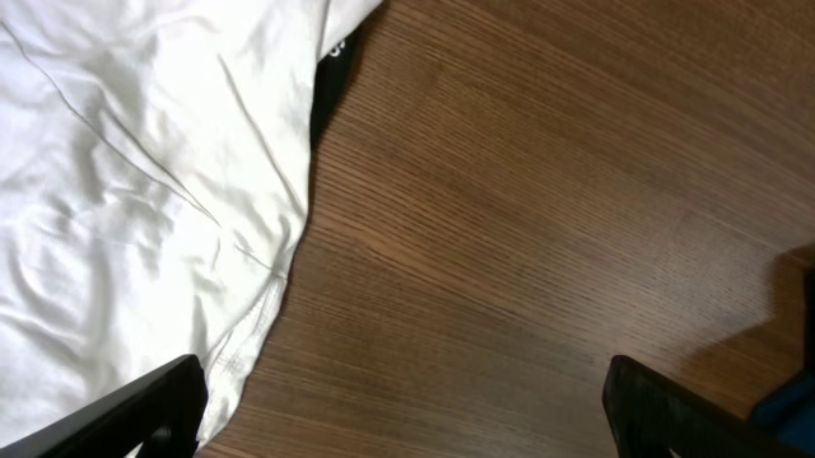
Should the TCP slide left or right to align with the white garment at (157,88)?
a) left b) right
a
Does the TCP fall short of the white garment after 2.1 inches along its heading?
a) Yes b) No
a
